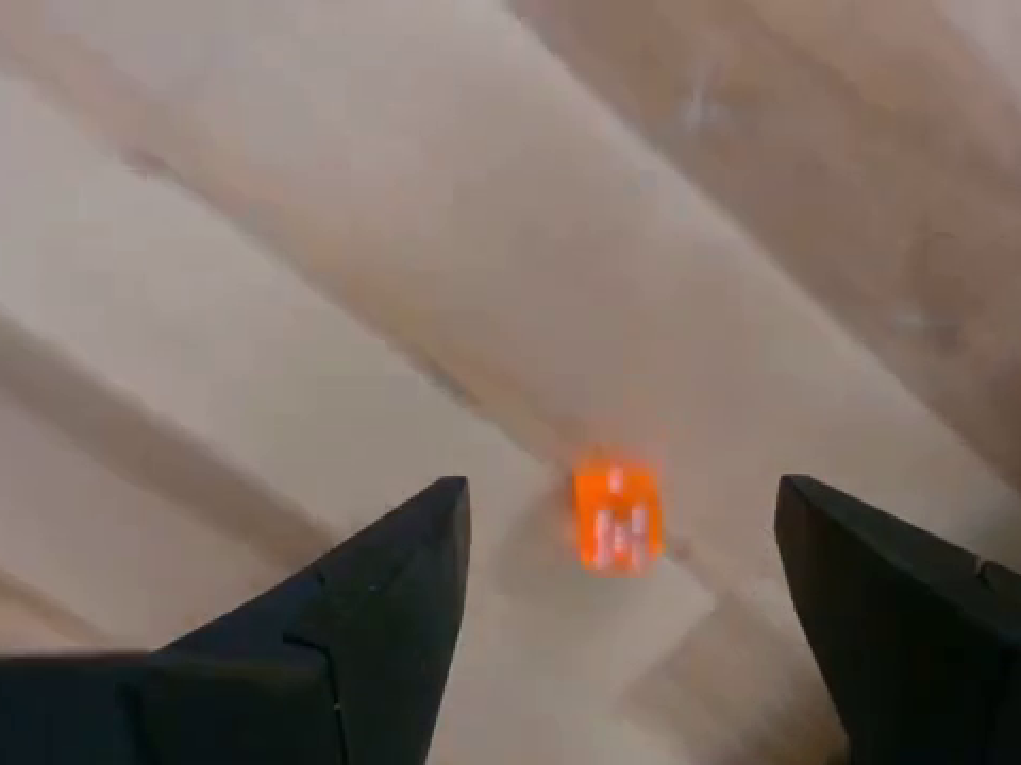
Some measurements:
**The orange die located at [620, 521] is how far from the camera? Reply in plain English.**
The depth of the orange die located at [620, 521] is 12.9 centimetres.

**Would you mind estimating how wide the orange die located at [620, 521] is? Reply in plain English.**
The orange die located at [620, 521] is approximately 1.6 centimetres in width.

